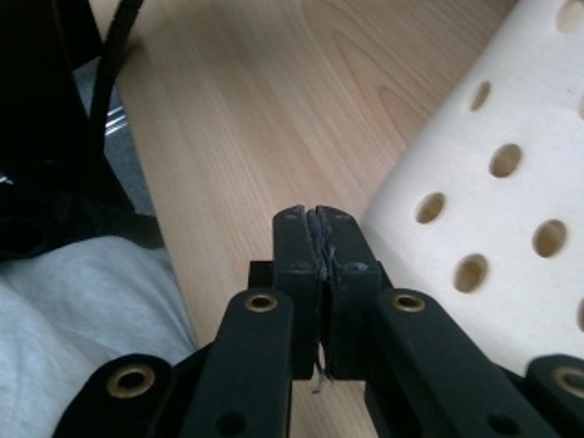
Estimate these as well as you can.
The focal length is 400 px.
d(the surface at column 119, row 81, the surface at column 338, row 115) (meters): 0.140
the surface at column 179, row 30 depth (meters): 0.248
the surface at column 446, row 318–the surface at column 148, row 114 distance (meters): 0.204
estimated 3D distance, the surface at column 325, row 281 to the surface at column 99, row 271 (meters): 0.143
